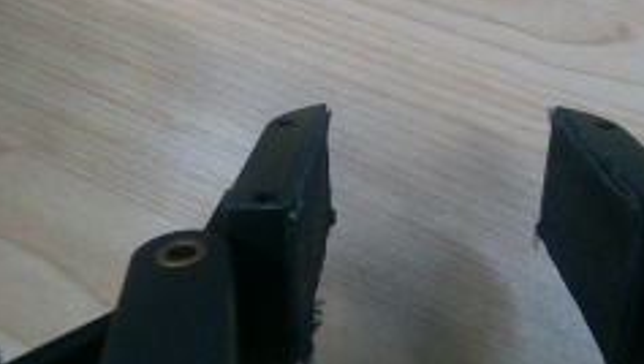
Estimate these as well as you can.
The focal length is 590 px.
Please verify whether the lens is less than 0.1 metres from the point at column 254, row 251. yes
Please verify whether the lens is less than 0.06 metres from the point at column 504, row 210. no
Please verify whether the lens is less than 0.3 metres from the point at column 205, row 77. yes
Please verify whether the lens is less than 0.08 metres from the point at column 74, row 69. no
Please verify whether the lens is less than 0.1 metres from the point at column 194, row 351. yes
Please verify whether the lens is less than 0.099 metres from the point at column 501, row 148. no
